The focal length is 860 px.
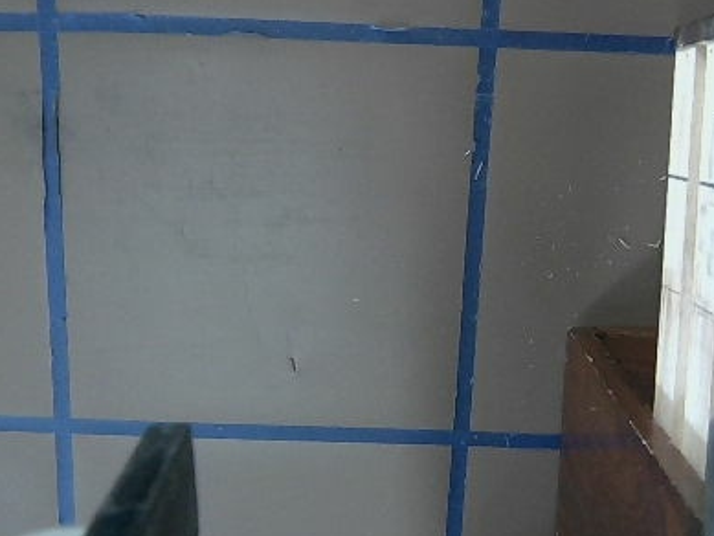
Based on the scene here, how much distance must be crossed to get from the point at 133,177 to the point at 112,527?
15.15 inches

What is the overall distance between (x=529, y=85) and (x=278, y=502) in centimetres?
28.6

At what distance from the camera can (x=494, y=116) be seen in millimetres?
465

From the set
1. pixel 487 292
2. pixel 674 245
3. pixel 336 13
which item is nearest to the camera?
pixel 674 245

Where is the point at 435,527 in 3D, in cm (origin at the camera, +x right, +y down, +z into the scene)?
(4.8, 15.8, 53.0)

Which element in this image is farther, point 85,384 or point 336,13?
point 85,384

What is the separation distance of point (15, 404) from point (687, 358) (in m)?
0.376

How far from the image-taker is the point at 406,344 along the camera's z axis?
0.500 meters

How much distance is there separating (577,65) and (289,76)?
156 mm

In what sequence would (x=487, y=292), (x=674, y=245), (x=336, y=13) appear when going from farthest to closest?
(x=487, y=292) > (x=336, y=13) > (x=674, y=245)

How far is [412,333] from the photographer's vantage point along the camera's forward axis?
49.8cm

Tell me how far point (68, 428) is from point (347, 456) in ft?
0.542

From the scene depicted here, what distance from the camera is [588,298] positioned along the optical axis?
1.609ft

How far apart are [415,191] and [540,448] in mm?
173

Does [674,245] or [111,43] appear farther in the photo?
[111,43]

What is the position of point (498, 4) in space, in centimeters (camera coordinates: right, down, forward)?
(7.5, -14.1, 44.9)

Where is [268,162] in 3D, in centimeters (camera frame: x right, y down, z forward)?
(-4.9, -5.8, 47.4)

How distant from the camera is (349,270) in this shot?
1.605 feet

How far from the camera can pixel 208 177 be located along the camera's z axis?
1.564ft

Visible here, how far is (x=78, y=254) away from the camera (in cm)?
49.0

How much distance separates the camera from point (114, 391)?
51.1 cm

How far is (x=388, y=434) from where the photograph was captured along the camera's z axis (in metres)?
0.514

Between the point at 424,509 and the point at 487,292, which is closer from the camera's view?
the point at 487,292
